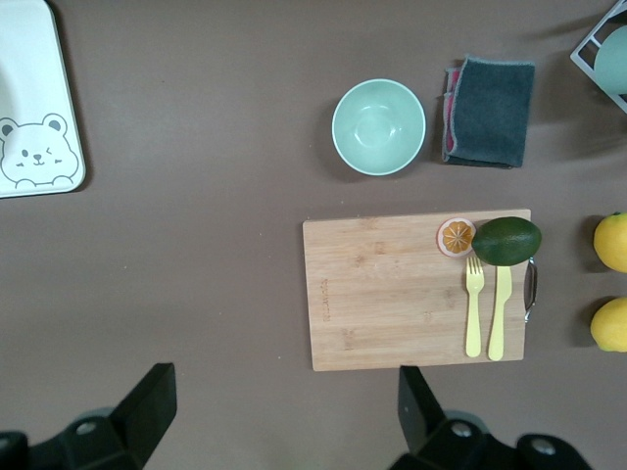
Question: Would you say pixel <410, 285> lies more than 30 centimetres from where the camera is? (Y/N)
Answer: Y.

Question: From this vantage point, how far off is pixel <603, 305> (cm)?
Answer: 58

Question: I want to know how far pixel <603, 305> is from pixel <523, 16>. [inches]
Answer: 17

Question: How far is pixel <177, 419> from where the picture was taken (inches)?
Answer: 25

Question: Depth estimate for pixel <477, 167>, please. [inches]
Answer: 21

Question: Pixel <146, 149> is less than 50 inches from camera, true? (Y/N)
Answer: Y.

